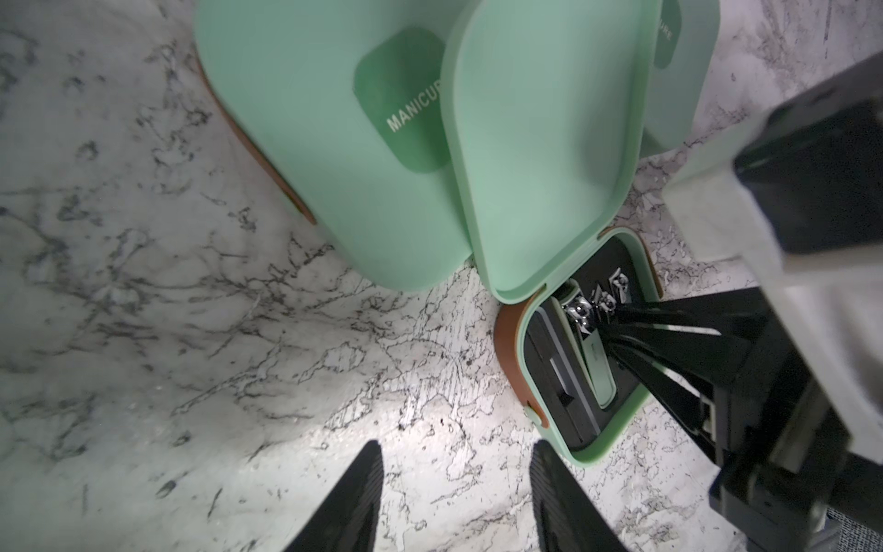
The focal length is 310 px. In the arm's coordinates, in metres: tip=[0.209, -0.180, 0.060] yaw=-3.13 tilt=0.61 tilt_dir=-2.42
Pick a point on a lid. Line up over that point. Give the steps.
Lid: pixel (547, 66)
Where the gripper would land: (397, 391)
Offset right in the image ≈ 0.033 m
Offset up in the image ≈ 0.114 m
Image right, in the arm's axes = (cos(yaw), sin(yaw)) = (cos(-3.13), sin(-3.13)) = (-1.000, -0.012)
Image up, in the arm's axes = (-sin(yaw), cos(yaw)) = (0.012, -1.000)
Move = offset right × image right + offset up × image up = 0.033 × (-1.000, -0.012) + 0.114 × (0.012, -1.000) = (-0.032, -0.114) m
Target = tip + move = (0.209, -0.180) + (-0.032, -0.114) = (0.177, -0.294) m
Distance to move = √((-0.032)² + (-0.114)²) = 0.118 m
Already lined up (within 0.02 m)? 0.118 ≥ 0.02, so no
